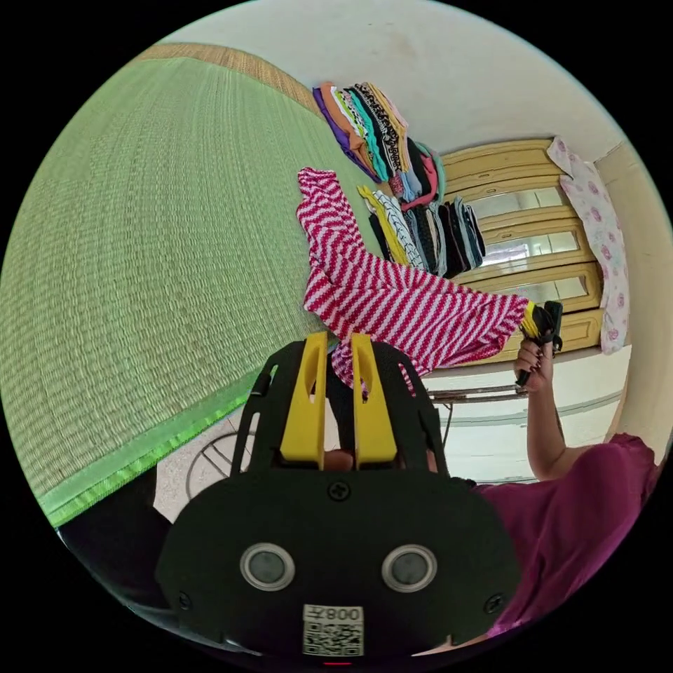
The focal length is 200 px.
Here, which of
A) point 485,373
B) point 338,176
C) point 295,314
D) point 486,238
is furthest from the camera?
point 485,373

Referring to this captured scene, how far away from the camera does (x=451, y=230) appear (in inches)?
49.93

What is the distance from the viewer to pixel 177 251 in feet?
0.60

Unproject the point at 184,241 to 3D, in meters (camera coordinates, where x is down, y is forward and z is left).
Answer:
(-0.134, 0.192, 0.205)

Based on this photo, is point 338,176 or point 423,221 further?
point 423,221

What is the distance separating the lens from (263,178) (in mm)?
314

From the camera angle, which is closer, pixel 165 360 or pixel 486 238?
pixel 165 360

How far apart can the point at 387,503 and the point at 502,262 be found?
99.97 inches

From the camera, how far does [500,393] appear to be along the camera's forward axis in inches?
54.65

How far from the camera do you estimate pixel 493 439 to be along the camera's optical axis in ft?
7.27

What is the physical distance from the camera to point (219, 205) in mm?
237

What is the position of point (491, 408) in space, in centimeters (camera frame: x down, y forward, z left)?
(88.8, 212.5, -207.2)

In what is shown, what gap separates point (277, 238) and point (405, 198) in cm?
154.0

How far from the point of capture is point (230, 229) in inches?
9.99

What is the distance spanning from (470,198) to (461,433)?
310.7 centimetres

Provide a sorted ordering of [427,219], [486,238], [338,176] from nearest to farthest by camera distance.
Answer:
[338,176] < [427,219] < [486,238]

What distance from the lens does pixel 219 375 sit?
8.26 inches

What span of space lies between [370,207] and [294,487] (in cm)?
96.5

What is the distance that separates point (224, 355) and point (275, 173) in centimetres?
42.4

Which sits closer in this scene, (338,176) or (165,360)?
(165,360)

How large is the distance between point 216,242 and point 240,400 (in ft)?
0.74

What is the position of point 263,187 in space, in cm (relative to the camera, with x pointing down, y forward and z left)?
(-32.0, 31.5, 15.4)

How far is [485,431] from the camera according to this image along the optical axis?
7.403ft
